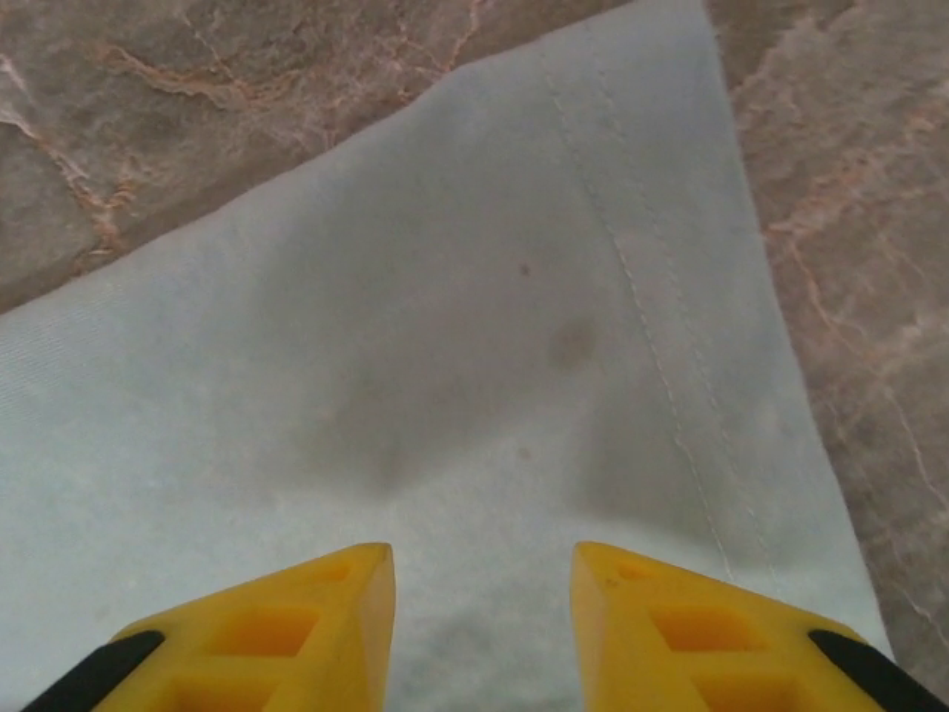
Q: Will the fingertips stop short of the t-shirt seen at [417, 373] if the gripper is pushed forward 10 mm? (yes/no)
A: yes
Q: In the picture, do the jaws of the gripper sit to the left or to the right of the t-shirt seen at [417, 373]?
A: right
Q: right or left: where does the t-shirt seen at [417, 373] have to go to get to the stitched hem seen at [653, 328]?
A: right
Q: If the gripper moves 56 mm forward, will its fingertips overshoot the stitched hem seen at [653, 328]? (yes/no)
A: yes
